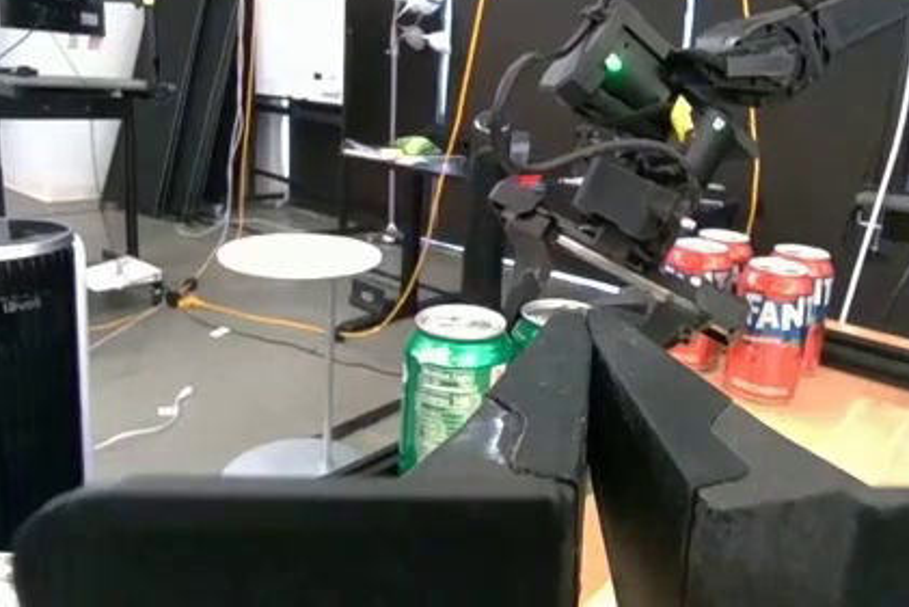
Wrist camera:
Prompt: I want to know the distance between the gripper fingertips and the green can seen at column 460, row 351.
A. 4.6 in
B. 18.4 in
C. 11.6 in
D. 7.3 in
Response: C

